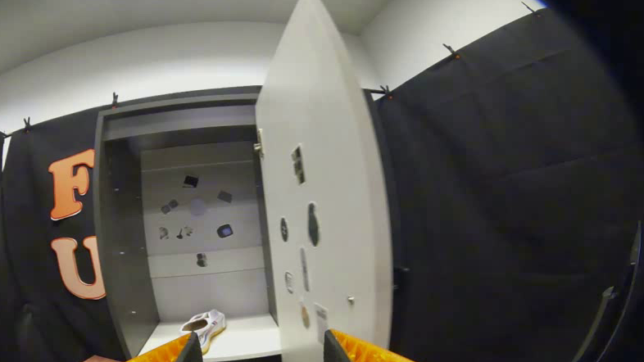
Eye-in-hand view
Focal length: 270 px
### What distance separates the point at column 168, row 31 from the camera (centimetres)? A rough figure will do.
roughly 130 cm

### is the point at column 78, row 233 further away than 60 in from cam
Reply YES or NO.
NO

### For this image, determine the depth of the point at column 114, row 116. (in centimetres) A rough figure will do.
roughly 44 cm

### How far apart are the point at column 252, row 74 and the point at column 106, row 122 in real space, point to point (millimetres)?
roughly 1150 mm

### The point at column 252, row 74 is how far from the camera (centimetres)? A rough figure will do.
roughly 143 cm

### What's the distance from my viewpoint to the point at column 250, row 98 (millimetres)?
roughly 551 mm

